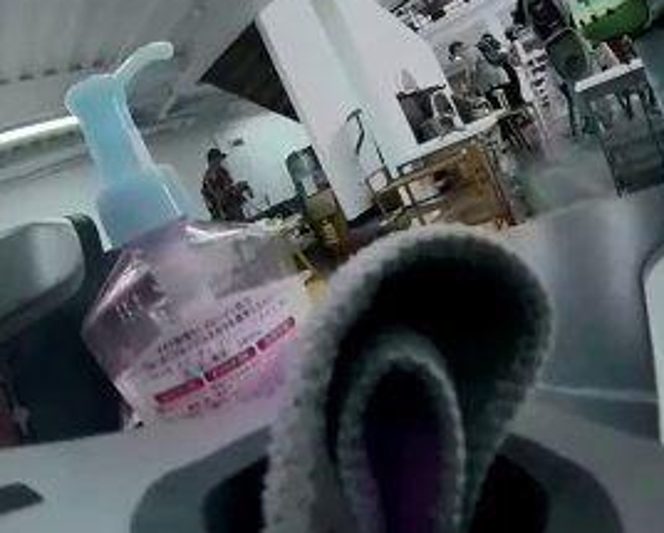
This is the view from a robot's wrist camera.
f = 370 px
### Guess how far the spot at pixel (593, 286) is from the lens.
22.2 cm.

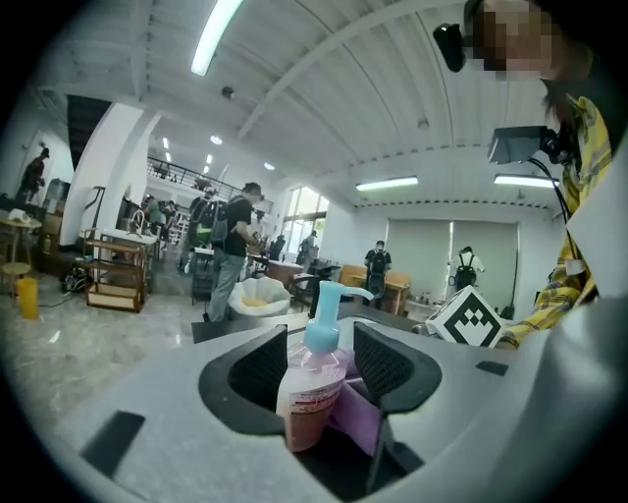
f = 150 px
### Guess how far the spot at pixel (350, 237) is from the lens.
485.9 cm.

